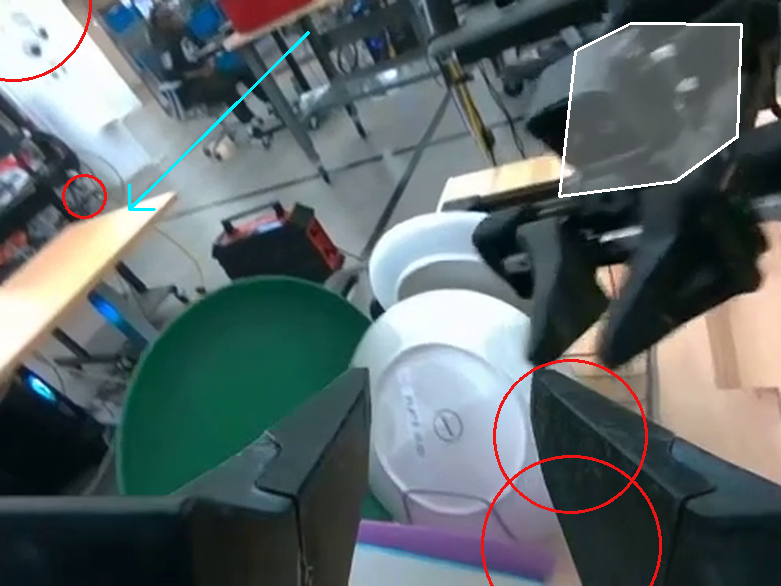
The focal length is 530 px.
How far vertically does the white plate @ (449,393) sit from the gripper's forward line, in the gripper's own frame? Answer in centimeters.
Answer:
down by 14.6 centimeters
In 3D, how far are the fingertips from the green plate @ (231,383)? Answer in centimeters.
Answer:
35.8 centimeters
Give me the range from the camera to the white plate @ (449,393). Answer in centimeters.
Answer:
39.4 centimeters
